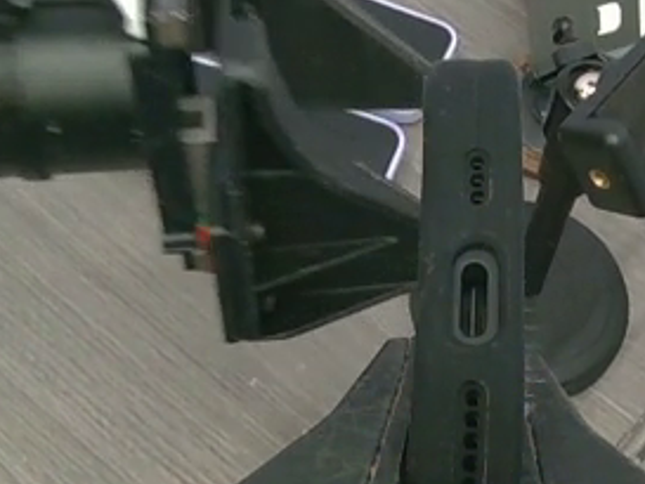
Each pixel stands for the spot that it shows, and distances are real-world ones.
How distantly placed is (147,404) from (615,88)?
0.261 metres

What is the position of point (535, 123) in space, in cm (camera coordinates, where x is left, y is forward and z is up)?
(-12.1, 51.4, 6.7)

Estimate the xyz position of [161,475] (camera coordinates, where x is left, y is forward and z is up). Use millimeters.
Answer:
(69, 419, -103)

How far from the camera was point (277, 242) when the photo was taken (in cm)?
26.9

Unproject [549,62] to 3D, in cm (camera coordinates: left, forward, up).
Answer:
(-11.6, 46.5, 9.2)

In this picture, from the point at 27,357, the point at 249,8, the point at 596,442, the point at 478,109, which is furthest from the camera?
the point at 27,357

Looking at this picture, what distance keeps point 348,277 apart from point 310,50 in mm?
101

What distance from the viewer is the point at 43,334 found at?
1.492 feet

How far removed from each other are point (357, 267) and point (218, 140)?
0.068 metres

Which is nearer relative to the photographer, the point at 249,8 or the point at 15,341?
the point at 249,8

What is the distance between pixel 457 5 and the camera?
1.884ft

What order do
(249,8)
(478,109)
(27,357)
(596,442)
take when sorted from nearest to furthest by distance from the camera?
(596,442) → (478,109) → (249,8) → (27,357)

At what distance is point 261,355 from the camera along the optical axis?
44.9 cm

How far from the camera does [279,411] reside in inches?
17.10

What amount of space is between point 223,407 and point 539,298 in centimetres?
15.8

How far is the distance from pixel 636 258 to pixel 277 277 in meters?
0.272

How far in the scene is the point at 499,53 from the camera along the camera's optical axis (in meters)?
0.554

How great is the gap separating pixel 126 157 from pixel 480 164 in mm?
186

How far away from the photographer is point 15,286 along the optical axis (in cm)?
46.7

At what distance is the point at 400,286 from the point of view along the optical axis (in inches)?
11.49

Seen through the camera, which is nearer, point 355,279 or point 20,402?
point 355,279

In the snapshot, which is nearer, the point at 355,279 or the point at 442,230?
the point at 442,230

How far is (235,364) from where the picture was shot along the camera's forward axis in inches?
17.61
